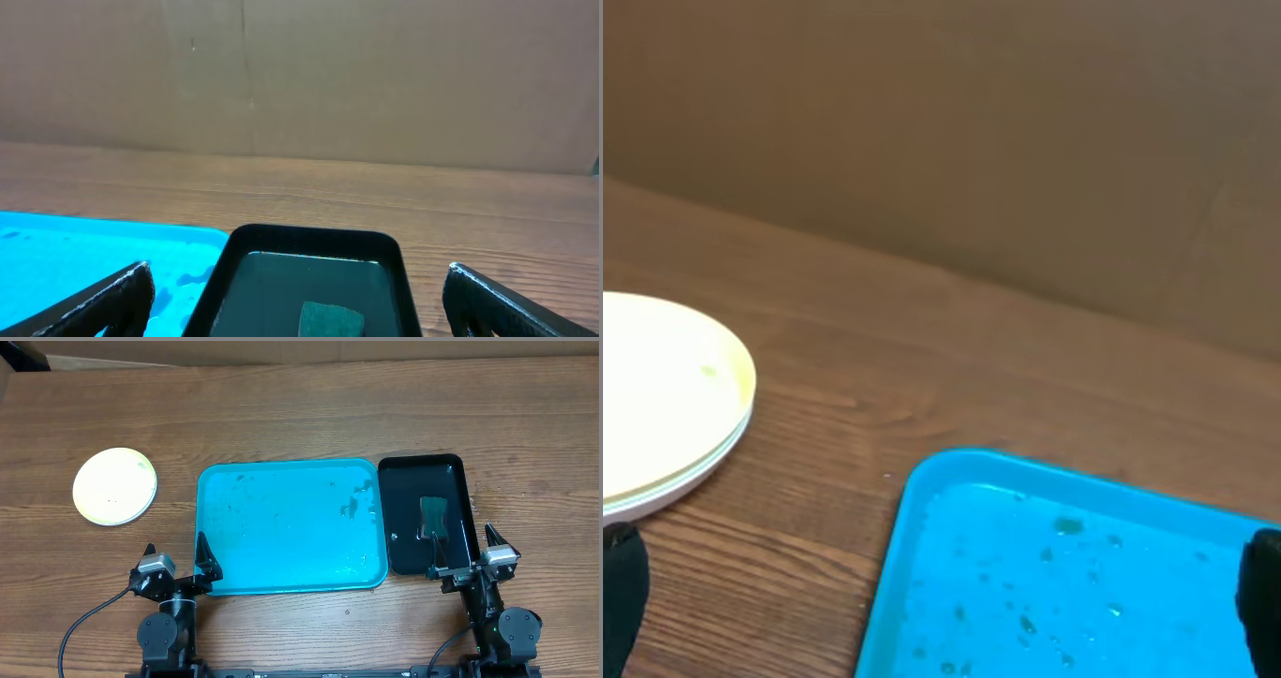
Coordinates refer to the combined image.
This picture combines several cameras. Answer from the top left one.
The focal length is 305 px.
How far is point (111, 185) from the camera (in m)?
0.54
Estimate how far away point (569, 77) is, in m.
0.51
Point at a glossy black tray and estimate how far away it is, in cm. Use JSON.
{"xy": [309, 238], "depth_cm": 35.8}
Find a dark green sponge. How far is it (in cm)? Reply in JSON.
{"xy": [329, 317], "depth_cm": 25.9}
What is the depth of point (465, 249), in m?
0.38
